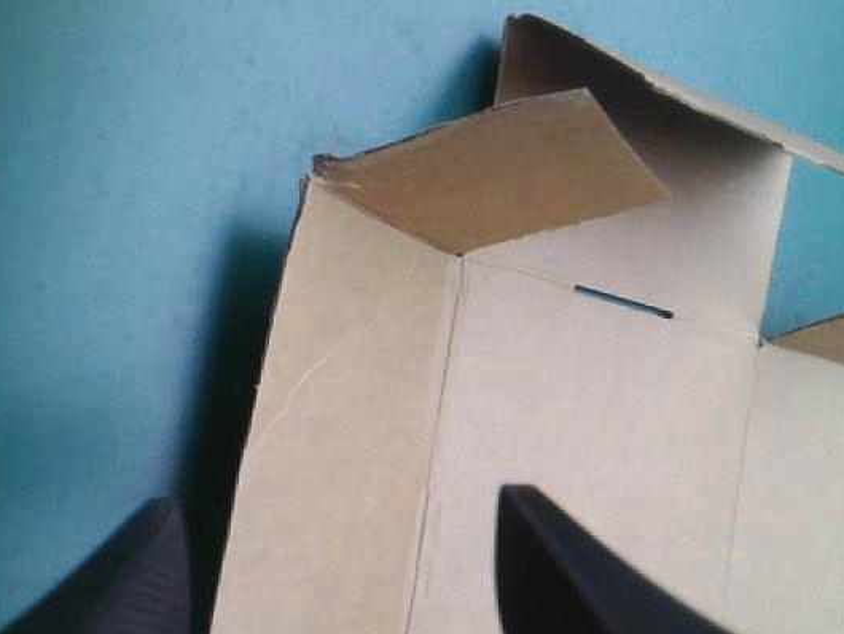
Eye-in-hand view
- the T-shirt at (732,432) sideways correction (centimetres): Not in frame
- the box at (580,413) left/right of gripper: right
